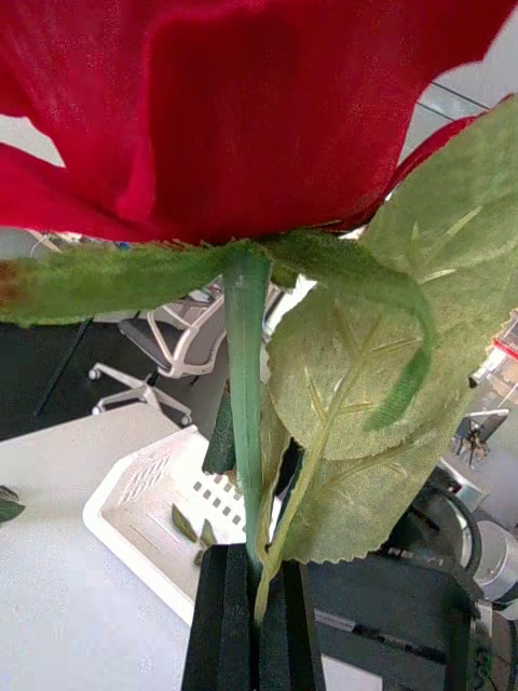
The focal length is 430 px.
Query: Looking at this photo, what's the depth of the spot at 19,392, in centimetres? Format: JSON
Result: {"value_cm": 211.6}
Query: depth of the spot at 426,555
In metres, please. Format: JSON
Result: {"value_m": 0.233}
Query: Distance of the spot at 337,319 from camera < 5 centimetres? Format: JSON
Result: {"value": false}
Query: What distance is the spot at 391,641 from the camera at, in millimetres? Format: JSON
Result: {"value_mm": 234}
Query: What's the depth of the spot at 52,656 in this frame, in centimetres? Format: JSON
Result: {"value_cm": 46.0}
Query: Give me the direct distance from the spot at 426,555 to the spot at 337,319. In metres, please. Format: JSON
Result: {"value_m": 0.210}
